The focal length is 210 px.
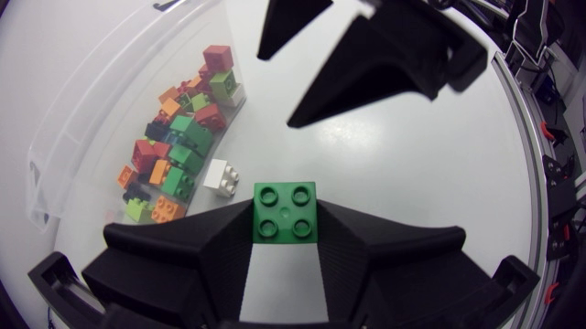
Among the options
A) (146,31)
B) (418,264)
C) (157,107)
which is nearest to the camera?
(418,264)

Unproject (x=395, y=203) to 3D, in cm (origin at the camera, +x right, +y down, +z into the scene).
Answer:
(11.4, 5.6, 18.7)

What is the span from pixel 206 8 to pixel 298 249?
0.249 metres

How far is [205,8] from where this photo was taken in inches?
5.95

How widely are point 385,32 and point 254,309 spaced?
232 millimetres

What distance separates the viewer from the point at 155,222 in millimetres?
171

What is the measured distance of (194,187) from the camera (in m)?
0.230

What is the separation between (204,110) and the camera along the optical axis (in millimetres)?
214

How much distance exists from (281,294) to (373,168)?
161 mm

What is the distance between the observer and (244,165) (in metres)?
0.241

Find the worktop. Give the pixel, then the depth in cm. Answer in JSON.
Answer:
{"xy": [394, 184], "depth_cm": 19.7}

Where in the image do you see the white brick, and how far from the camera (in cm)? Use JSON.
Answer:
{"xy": [222, 176], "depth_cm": 20.3}

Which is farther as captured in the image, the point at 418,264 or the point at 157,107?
the point at 157,107

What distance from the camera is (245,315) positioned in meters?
0.154

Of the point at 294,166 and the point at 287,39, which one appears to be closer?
the point at 287,39

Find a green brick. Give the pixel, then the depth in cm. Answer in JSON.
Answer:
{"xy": [286, 212], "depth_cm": 9.8}

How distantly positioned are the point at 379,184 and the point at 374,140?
55 millimetres

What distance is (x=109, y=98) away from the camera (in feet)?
0.302

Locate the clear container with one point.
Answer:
(83, 101)

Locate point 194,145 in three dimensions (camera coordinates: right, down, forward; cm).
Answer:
(-9.9, -0.4, 21.4)

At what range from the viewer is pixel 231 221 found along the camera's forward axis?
0.212 ft
